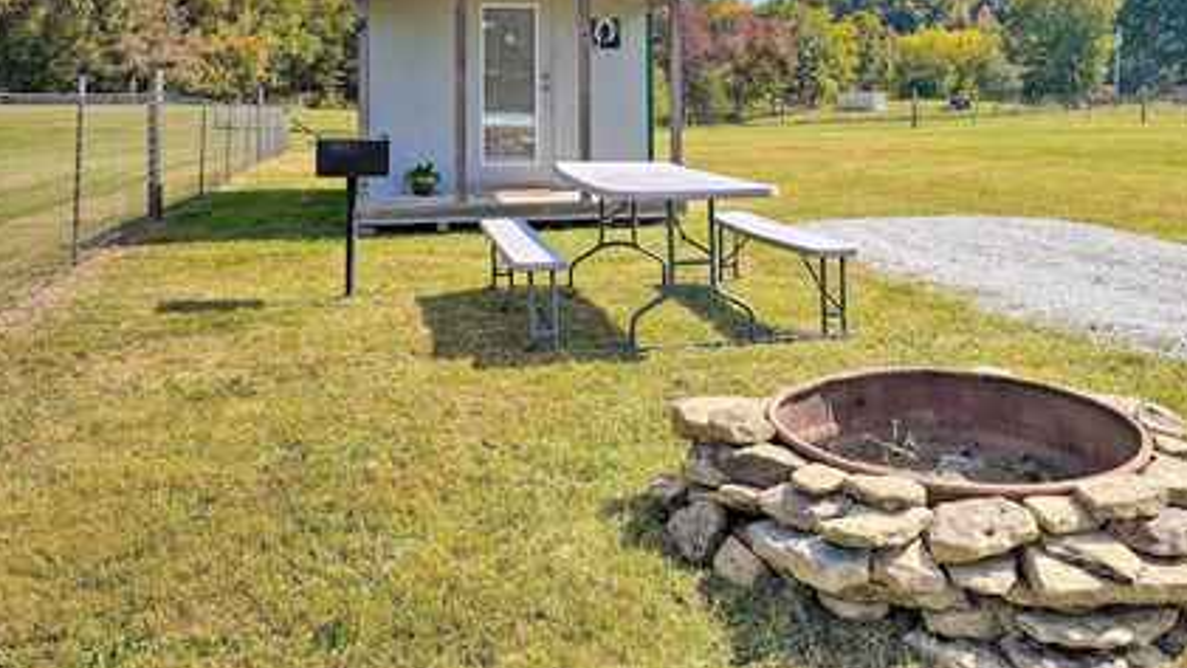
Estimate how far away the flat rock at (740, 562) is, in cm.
287.5
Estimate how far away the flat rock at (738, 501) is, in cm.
295.7
